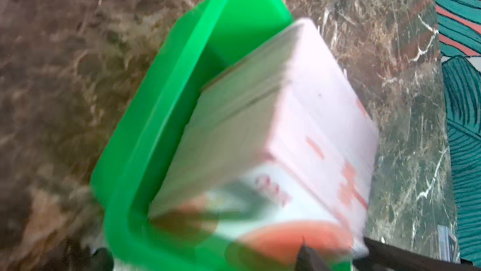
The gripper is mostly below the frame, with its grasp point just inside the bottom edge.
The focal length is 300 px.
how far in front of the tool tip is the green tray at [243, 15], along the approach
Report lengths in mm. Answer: 54
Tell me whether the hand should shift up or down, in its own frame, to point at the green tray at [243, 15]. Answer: up
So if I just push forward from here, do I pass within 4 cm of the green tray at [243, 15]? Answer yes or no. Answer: no
